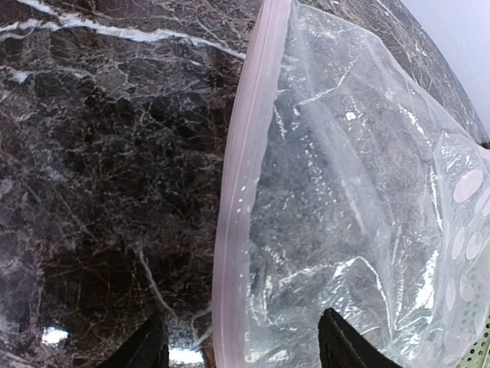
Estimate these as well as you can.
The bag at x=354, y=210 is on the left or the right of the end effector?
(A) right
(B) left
(A) right
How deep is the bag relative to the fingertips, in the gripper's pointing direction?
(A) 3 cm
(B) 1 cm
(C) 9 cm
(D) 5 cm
(C) 9 cm
